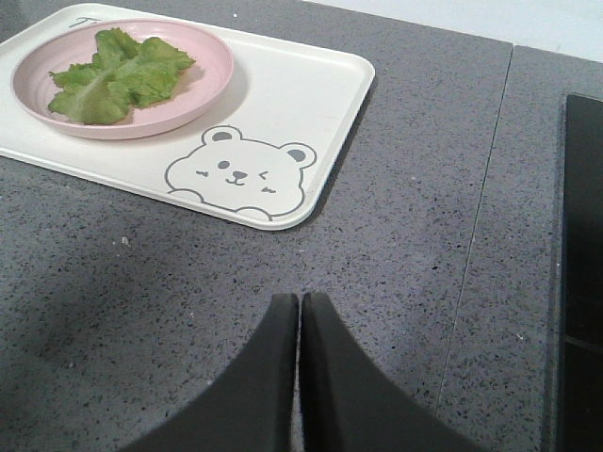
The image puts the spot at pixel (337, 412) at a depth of 6.8 cm.
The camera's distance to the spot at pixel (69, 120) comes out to 40.2 cm.
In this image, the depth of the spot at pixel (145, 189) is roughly 35.0 cm.
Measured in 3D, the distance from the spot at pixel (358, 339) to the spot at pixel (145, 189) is 19.0 cm.
